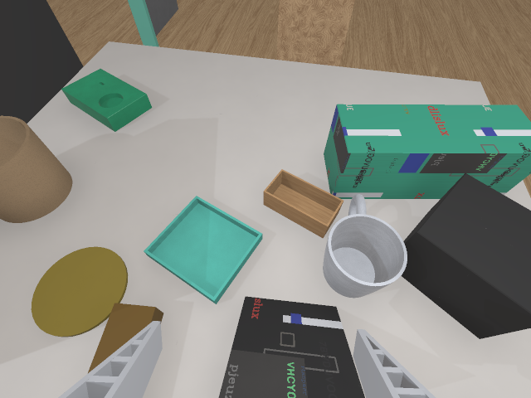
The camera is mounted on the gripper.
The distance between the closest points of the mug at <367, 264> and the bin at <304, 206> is 0.7 centimetres.
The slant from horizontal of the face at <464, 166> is 90 degrees.
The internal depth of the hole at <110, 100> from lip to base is 0.8 centimetres.
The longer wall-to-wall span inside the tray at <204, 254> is 9.1 centimetres.
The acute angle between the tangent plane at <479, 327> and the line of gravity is 0 degrees.
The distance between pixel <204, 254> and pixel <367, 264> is 18.0 centimetres.
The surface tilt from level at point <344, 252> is 1 degree.
